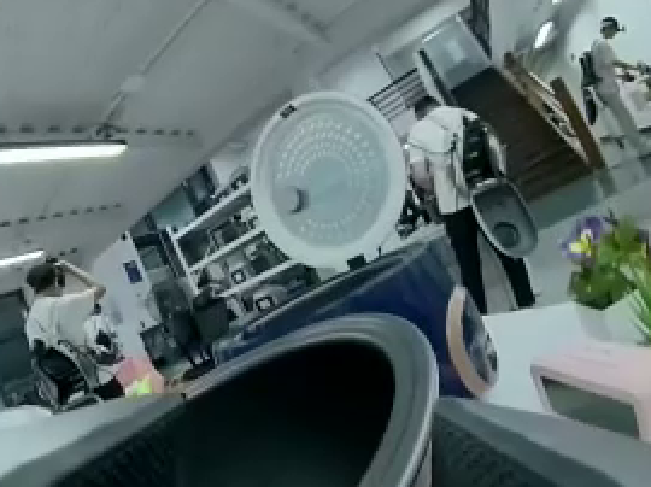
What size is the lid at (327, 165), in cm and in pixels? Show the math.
Physical size ≈ 25.8 cm
Opposite edges: (327, 92), (327, 263)
Size in pixels = 263 - 92 = 171 px
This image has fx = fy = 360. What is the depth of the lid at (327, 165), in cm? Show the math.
Depth = focal length · physical size / size in pixels = 360 · 25.8 / 171 = 54.3 cm
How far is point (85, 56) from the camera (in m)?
2.16
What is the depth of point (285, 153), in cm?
57.9
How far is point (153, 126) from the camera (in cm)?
349.6
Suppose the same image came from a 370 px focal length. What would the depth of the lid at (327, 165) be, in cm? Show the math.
Depth = focal length · physical size / size in pixels = 370 · 25.8 / 171 = 55.8 cm
